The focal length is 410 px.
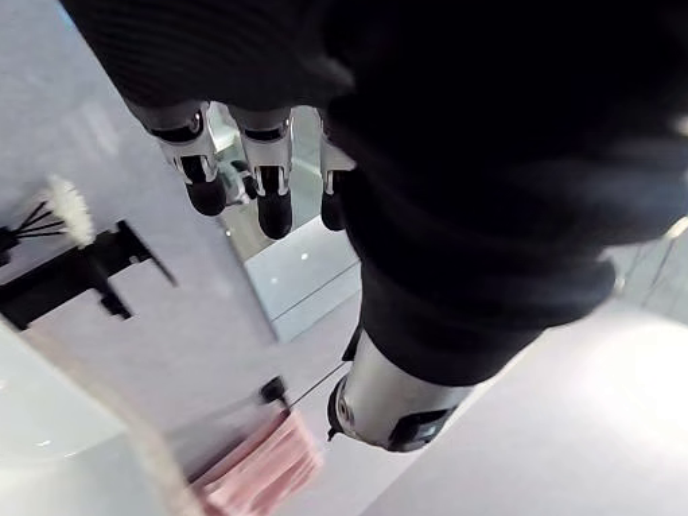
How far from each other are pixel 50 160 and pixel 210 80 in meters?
0.466

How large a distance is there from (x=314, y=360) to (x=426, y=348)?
86.1 centimetres

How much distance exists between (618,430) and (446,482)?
60.2 centimetres

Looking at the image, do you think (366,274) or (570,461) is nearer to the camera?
(366,274)

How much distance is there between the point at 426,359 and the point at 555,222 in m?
0.048

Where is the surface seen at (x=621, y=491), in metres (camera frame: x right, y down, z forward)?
(0.822, 0.692, 1.193)

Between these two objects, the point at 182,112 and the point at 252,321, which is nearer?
the point at 182,112

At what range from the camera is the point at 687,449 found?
49.90 inches

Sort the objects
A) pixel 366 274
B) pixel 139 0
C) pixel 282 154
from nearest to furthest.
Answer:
pixel 139 0, pixel 366 274, pixel 282 154

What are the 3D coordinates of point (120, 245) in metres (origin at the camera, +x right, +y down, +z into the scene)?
(-0.262, -0.013, 0.461)

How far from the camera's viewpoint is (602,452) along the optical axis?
1.292 m

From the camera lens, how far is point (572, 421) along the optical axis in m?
1.389

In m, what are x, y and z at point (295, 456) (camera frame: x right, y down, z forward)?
(-0.117, 0.478, 0.937)

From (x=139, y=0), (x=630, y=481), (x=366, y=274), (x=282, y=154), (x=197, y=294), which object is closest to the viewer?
(x=139, y=0)

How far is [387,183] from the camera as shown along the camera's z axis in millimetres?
65

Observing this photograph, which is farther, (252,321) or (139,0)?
(252,321)

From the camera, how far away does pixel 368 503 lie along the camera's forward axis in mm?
1265

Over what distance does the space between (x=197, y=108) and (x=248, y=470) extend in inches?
35.84

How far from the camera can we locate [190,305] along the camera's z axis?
2.076ft

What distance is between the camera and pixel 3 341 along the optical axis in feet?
1.215

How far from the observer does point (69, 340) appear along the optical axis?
51.6 centimetres

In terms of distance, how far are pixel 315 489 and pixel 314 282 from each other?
2.228ft

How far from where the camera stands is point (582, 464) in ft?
4.171
